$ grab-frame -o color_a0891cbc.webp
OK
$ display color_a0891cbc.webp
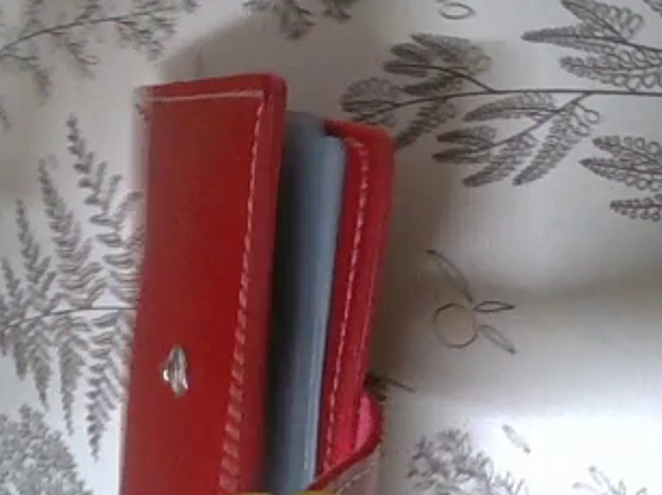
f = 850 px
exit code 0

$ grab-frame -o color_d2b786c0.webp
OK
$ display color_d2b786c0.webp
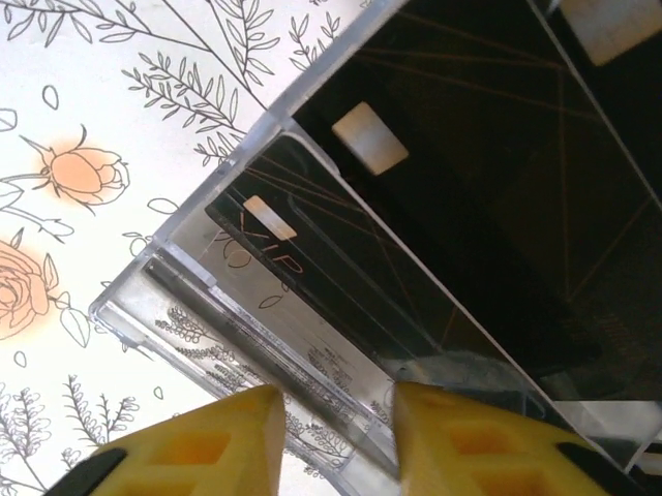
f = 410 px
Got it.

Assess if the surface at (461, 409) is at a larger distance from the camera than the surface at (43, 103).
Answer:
no
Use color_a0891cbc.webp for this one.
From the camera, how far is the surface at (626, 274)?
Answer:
130 mm
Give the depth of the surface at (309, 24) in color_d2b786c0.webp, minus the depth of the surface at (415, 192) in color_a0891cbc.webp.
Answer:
-25 mm
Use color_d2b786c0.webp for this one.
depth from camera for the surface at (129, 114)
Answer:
113 mm
